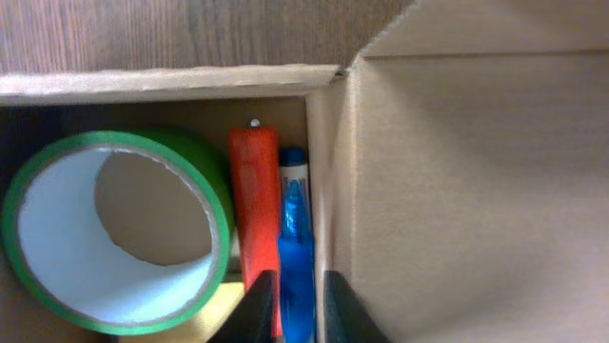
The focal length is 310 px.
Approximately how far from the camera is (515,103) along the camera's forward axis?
0.074m

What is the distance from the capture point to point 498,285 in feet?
0.278

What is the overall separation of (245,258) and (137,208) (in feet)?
0.240

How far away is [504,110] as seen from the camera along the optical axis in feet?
0.244

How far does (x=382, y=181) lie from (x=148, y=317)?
125mm

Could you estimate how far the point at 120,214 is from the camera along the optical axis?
0.568ft

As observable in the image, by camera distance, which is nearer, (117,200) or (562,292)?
(562,292)

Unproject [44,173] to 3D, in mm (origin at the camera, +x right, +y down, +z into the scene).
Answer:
(-102, 1, 121)

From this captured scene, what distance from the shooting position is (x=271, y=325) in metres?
0.081

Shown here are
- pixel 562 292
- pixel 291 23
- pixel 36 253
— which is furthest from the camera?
pixel 291 23

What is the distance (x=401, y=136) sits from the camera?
0.240 feet

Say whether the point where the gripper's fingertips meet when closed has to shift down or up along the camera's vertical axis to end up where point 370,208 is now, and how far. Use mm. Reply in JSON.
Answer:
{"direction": "up", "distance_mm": 26}

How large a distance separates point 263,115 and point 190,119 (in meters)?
0.039

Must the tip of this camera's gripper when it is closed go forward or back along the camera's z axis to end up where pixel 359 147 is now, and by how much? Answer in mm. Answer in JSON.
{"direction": "back", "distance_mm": 22}

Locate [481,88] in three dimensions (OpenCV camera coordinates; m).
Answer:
(0.043, -0.020, 0.073)

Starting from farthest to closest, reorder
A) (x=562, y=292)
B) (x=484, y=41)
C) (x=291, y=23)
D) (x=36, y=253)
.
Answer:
(x=291, y=23)
(x=36, y=253)
(x=562, y=292)
(x=484, y=41)

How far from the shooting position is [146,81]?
70mm

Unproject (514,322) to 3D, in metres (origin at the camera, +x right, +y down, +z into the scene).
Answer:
(0.061, 0.044, 0.088)

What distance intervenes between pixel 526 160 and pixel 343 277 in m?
0.056

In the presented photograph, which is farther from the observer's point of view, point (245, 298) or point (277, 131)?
point (277, 131)

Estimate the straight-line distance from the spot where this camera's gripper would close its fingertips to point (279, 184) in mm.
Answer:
60

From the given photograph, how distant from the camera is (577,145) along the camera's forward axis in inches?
3.08

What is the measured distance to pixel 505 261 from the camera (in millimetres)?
83

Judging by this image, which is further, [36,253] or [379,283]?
[36,253]

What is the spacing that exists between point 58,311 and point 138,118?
95 mm

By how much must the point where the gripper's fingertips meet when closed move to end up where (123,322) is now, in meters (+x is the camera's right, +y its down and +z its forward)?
(-0.079, 0.032, 0.041)
